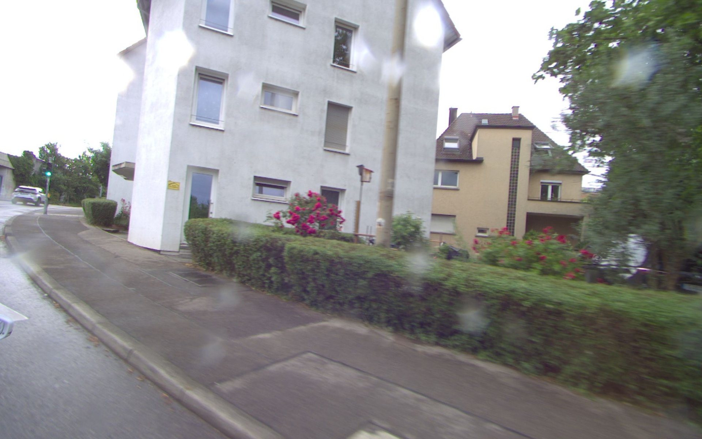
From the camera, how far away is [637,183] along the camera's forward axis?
505 centimetres

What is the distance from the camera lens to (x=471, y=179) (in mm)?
24647

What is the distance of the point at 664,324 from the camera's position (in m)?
3.19

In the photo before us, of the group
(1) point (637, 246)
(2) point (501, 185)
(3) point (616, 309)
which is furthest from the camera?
(2) point (501, 185)

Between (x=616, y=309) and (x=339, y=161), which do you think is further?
(x=339, y=161)

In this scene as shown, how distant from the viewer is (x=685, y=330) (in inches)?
121

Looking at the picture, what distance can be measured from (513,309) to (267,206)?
8.46m

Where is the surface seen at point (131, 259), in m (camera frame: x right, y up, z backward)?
(-5.22, -0.69, -8.53)

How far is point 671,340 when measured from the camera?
3132 millimetres

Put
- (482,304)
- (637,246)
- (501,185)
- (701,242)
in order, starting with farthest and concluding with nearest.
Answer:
(501,185), (637,246), (701,242), (482,304)

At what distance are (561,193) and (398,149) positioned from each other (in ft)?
78.2

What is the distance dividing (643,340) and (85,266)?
8801 mm

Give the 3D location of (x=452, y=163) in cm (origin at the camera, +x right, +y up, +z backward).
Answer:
(688, 439, -2492)

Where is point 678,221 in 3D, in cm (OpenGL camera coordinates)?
(417, 10, -461)

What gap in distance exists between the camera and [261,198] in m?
11.2

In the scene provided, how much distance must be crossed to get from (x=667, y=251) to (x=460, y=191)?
798 inches

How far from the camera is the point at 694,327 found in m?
3.09

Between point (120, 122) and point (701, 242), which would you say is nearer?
point (701, 242)

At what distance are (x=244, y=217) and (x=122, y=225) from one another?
32.0 feet

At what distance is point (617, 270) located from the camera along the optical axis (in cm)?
556

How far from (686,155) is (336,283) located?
470cm

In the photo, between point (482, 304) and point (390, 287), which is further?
point (390, 287)

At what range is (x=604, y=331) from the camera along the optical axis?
3.51 m
